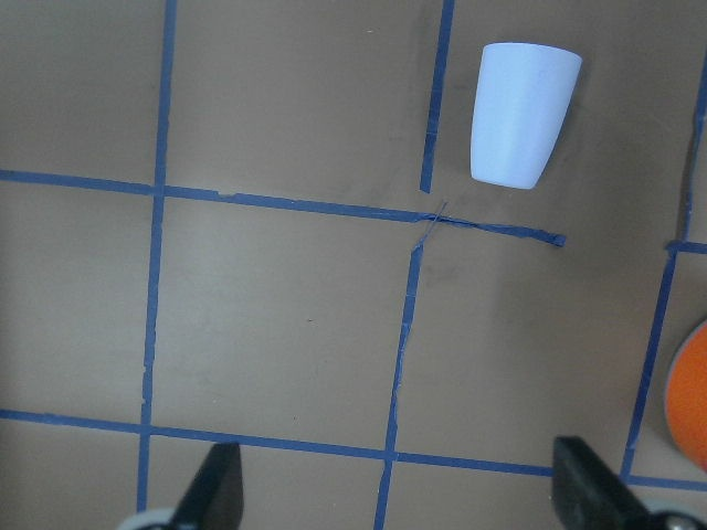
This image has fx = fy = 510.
Q: What lateral correction lines the TCP up with the cup near x=526, y=80?
A: Right 11.7 cm
Q: How far must I push the gripper forward so the fingertips line up with the cup near x=526, y=80?
A: Approximately 25.6 cm
